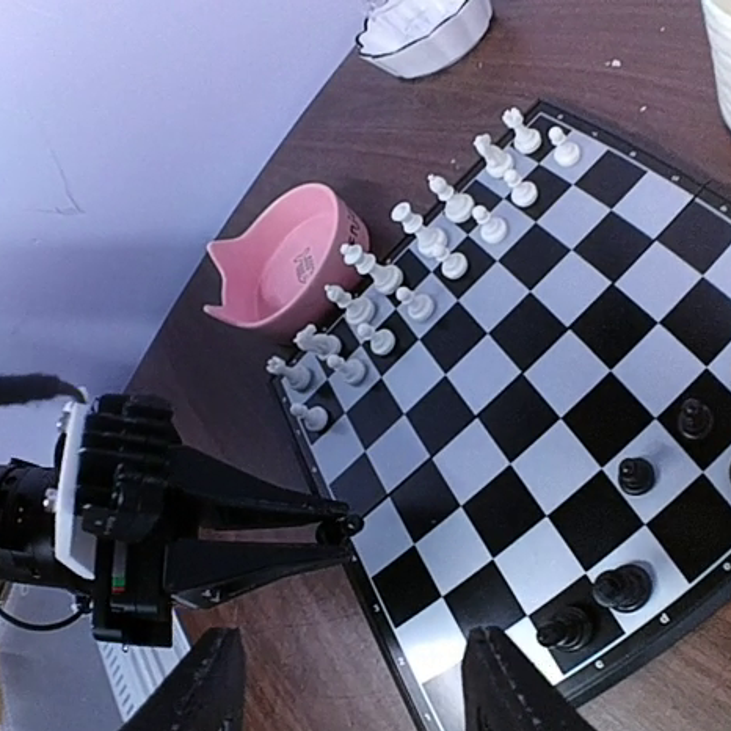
- From the wrist camera view, is the board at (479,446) on the gripper's left side?
= no
- Relative to my fingertips, how far to the side is the pink bowl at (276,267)? Use m.
= left 0.061
- does the black pawn at (621,589) fall within 0.3 m of gripper tips
= yes
- Project the fingertip-to-pink bowl vector onto the approach axis: how long is it? Use m.
= 0.383
- What's the approach distance from the fingertips to the board? Use m.
= 0.154
